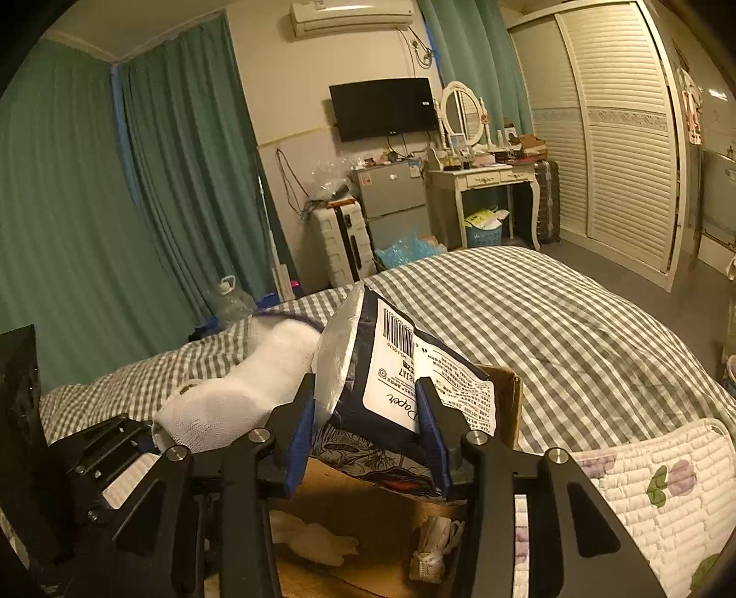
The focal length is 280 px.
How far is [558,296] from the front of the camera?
0.353m

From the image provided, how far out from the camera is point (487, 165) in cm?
163.4

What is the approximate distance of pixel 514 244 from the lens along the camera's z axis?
204.3 centimetres

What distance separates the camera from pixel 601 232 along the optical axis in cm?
157.0

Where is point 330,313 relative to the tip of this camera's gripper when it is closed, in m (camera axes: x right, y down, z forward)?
(-0.061, -0.030, 0.332)

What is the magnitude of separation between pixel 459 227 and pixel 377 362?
1.848 metres

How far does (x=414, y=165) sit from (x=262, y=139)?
1022mm

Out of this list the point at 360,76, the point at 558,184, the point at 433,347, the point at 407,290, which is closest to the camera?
the point at 433,347

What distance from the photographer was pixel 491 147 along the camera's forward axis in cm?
172.4

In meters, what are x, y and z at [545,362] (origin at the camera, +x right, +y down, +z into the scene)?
(0.208, 0.062, 0.280)

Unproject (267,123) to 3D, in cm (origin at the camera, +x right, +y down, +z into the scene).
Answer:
(-66.7, -123.9, 151.8)

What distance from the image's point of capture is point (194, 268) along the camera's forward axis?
1.830 m

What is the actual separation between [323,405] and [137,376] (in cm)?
52.7

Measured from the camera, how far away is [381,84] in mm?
1480

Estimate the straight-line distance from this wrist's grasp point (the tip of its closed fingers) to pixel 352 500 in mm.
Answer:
148

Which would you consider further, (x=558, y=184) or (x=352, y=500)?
(x=558, y=184)

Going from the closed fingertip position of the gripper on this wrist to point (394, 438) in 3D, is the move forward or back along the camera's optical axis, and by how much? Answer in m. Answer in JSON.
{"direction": "back", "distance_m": 0.035}

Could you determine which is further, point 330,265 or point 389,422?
point 330,265

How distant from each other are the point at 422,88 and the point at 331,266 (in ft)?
4.774

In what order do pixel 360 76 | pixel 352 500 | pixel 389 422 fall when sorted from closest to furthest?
pixel 389 422 < pixel 352 500 < pixel 360 76

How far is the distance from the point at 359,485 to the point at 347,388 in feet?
0.573

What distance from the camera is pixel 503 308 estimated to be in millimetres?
366

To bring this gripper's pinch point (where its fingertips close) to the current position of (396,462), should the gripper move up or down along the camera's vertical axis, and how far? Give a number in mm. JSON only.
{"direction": "down", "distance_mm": 26}

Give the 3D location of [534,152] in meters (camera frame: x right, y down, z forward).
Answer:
(1.229, -1.146, 1.580)

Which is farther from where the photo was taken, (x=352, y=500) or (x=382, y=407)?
(x=352, y=500)

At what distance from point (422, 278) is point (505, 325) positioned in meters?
0.185

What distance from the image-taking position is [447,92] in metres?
1.571
